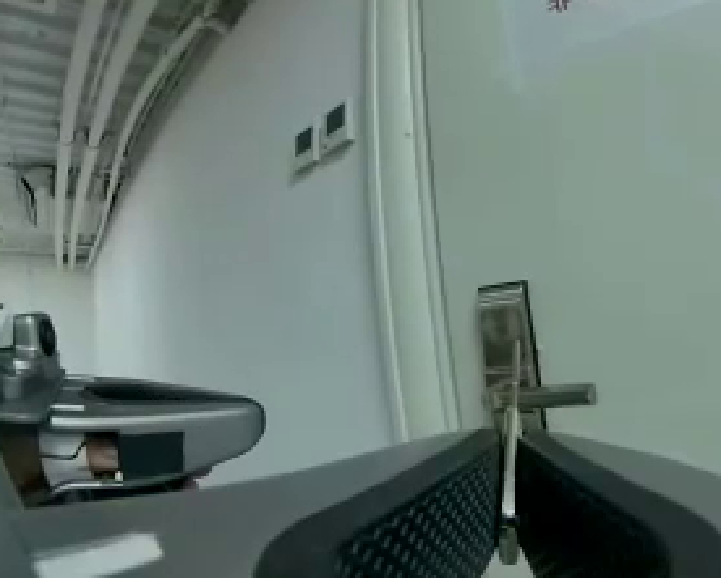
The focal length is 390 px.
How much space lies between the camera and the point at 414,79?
0.57m

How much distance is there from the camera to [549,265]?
39.8cm

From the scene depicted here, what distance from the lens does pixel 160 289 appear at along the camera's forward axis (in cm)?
182.8

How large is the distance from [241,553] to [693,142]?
42.6 cm

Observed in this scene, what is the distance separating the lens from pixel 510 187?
1.433ft

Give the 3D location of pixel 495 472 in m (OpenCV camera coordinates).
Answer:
(0.033, 0.050, 0.098)

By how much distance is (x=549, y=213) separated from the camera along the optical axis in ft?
1.30

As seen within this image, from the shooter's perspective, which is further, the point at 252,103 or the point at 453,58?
the point at 252,103

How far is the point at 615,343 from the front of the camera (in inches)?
13.43

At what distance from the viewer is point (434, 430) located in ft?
1.75

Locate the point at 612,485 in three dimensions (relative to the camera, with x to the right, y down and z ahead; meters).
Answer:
(0.048, 0.043, 0.066)

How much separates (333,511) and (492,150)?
46.9cm

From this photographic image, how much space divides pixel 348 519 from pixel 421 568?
0.084 feet

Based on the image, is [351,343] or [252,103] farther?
[252,103]

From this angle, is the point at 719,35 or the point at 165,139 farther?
the point at 165,139

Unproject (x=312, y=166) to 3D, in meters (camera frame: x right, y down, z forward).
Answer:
(-0.104, -0.240, 0.802)

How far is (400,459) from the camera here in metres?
0.10

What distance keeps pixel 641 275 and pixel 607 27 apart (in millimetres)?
292

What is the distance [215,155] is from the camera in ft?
4.22

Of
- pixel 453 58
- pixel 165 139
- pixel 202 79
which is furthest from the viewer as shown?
pixel 165 139

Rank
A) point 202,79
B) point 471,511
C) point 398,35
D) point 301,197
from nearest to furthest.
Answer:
point 471,511, point 398,35, point 301,197, point 202,79

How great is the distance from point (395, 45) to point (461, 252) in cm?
37.5

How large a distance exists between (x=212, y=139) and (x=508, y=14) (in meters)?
1.13
